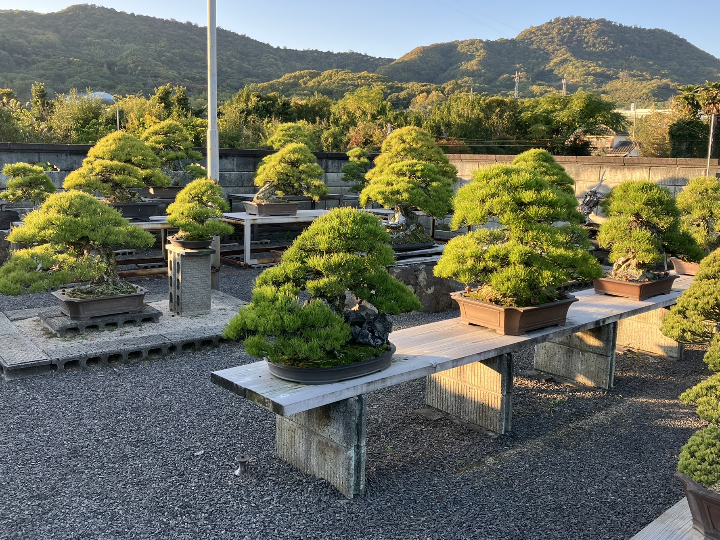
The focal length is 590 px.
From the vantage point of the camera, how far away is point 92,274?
4.65 metres

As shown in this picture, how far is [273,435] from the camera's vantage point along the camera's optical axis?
3.33m

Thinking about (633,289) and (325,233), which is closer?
(325,233)

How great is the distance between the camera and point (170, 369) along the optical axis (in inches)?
170

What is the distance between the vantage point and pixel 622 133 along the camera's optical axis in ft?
108

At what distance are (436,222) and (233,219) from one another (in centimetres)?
363

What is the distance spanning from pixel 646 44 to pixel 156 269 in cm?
4883

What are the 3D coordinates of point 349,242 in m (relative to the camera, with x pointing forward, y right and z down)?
(2.88, -0.05, -0.14)

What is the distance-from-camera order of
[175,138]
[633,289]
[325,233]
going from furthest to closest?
[175,138]
[633,289]
[325,233]

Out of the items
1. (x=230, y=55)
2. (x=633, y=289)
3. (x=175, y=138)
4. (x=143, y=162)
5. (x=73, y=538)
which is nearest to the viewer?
(x=73, y=538)

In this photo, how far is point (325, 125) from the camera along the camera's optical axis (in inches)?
826

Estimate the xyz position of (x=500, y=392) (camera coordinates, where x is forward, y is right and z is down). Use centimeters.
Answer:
(340, 81, 70)

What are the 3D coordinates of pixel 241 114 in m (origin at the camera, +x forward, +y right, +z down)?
(18.14, -3.67, -4.85)

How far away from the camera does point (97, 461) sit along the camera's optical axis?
2.97 m

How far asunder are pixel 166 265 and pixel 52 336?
134 inches

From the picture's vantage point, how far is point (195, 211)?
5423 mm

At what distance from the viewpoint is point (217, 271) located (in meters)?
6.85

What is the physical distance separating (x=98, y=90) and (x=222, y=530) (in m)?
31.5

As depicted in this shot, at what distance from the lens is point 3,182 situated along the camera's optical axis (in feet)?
29.5

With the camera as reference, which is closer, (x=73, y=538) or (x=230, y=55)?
(x=73, y=538)

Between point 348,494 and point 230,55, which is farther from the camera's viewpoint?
point 230,55

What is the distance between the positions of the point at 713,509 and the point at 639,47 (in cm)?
5132

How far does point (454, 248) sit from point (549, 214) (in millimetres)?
627
